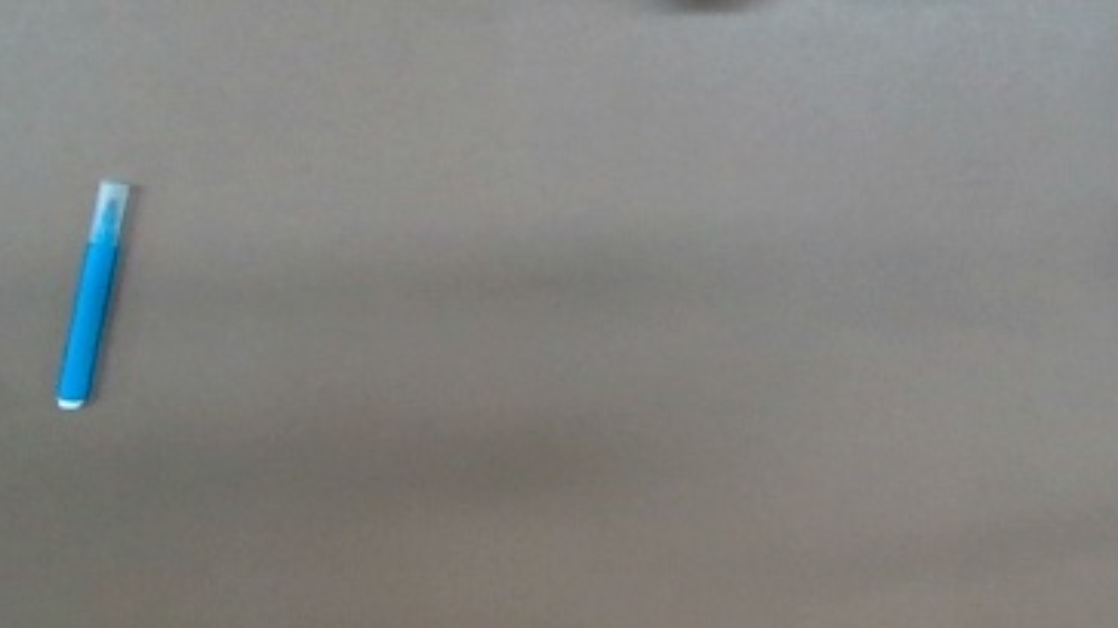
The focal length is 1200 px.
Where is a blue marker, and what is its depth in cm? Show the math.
Pixel: (106, 223)
Edge pixels: (70, 406), (116, 183)
Size in the image = sqrt((116 - 70)**2 + (406 - 183)**2) = 228 px
True size ~ 12.9 cm
Distance = focal length * true size / size in the image = 1200 * 12.9 / 228 = 67.9 cm
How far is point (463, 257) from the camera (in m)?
0.646
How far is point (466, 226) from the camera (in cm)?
64.2
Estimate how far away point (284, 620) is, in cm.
69.9
